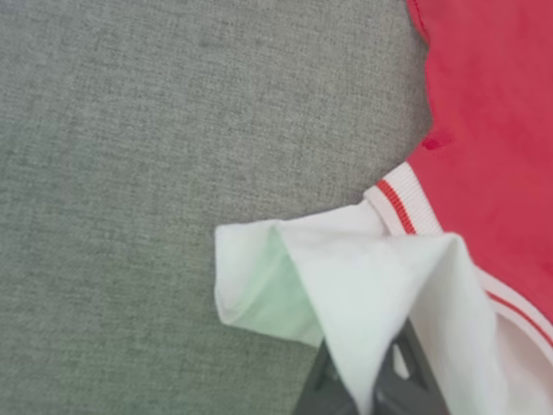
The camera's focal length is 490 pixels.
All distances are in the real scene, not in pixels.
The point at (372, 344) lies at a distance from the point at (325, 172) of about 0.088 metres.
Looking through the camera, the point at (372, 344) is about 0.079 metres away.
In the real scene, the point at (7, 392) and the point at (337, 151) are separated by 0.113 metres, point to point.
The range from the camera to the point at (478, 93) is 0.171 metres.
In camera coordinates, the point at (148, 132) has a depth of 0.157 metres.
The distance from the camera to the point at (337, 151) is 0.164 metres.
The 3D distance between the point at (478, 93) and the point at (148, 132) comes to 0.111 metres.
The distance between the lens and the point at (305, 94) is 0.169 metres.
